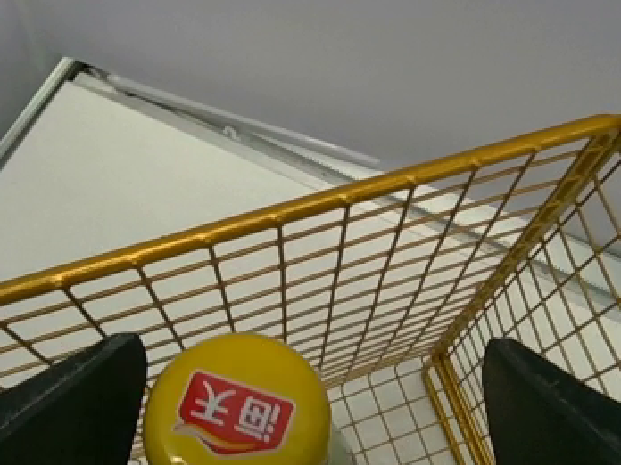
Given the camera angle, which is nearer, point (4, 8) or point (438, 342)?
point (438, 342)

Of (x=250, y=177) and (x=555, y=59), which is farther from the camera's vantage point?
(x=250, y=177)

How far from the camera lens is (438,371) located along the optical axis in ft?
1.152

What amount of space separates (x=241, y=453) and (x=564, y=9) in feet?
0.738

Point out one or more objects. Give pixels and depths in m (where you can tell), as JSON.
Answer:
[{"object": "yellow-capped bottle", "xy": [243, 439], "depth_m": 0.119}, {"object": "gold wire rack", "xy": [382, 184]}]

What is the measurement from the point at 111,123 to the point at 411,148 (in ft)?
0.575

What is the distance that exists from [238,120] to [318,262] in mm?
109

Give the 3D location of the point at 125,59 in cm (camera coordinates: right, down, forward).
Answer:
(-11.0, -10.3, 42.6)

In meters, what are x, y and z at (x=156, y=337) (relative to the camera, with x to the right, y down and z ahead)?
(-0.077, 0.053, 0.352)

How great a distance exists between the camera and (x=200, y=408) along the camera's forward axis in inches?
4.81

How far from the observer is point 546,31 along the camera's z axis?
0.284 metres

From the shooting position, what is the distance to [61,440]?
0.110m

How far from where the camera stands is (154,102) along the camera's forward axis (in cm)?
43.3

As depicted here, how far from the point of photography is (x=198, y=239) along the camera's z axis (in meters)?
0.143

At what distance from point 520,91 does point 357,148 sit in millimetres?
120

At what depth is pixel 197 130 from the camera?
42.1 cm

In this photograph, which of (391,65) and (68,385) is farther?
(391,65)

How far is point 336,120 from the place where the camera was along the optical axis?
40.2 centimetres
